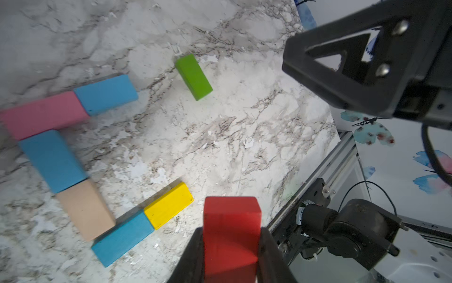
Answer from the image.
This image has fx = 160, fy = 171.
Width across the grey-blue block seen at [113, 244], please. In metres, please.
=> 0.032
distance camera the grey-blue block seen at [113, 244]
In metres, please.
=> 0.189
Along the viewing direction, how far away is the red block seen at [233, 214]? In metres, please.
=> 0.075
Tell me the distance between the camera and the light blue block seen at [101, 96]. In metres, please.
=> 0.189
